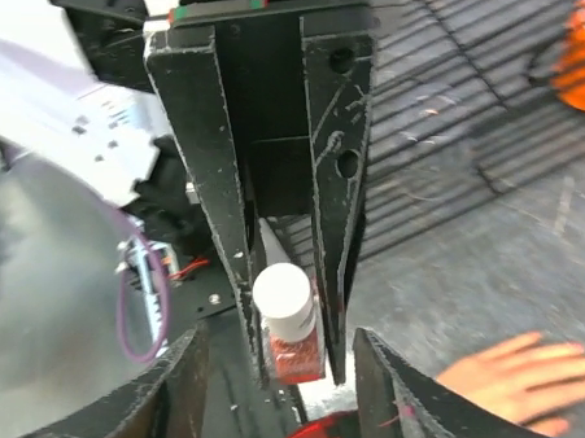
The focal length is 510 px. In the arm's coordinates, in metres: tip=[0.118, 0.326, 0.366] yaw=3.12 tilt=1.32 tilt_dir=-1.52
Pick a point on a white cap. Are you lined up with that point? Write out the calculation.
White cap: pixel (283, 293)
Where the gripper would land, going straight down: (281, 342)
Gap right in the picture ~ 0.004 m
Gap up in the picture ~ 0.010 m
Picture right, in the arm's axes = (cos(yaw), sin(yaw)) = (cos(3.12), sin(3.12)) = (-1.000, 0.022)
Picture up, in the arm's axes = (-sin(yaw), cos(yaw)) = (-0.022, -1.000)
Move = gap right * picture right + gap up * picture up = 0.004 * (-1.000, 0.022) + 0.010 * (-0.022, -1.000) = (-0.004, -0.010) m
Goal = tip + move = (0.118, 0.326) + (-0.004, -0.010) = (0.114, 0.316) m
Length of the move = sqrt((-0.004)**2 + (-0.010)**2) = 0.011 m
Lined up (within 0.02 m)? 0.011 < 0.02, so yes
